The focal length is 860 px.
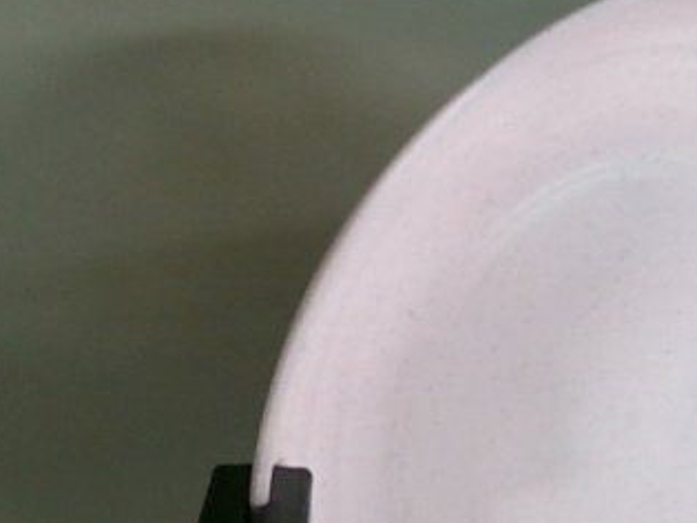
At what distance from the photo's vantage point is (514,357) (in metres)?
0.183

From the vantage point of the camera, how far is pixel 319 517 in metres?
0.170

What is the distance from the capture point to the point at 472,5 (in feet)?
1.006

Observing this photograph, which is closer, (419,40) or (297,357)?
(297,357)

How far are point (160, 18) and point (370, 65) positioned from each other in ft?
0.246

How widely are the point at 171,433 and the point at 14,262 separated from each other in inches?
3.46

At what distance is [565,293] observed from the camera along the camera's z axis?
0.598 feet

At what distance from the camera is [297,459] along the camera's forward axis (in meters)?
0.162

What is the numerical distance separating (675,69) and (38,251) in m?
0.208

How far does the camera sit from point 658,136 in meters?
0.175

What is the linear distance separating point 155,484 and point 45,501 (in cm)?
4.1

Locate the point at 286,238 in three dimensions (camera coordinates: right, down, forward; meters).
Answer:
(-0.023, -0.009, 0.312)

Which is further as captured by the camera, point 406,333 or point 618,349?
point 618,349

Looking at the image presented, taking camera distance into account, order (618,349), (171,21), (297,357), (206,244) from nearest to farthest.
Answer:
1. (297,357)
2. (618,349)
3. (171,21)
4. (206,244)

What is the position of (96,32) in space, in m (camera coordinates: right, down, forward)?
(-0.081, -0.073, 0.268)

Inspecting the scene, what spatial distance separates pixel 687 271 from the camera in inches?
7.53

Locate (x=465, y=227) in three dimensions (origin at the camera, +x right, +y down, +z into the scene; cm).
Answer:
(2.2, -0.7, 16.7)

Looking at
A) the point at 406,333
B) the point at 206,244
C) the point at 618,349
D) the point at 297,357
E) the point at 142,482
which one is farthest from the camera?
the point at 142,482

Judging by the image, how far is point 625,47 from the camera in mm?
162

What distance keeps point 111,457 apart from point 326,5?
181 mm

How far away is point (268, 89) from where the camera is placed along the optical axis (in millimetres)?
292

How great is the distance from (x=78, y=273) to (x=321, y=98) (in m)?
0.104

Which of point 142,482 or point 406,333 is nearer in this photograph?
point 406,333
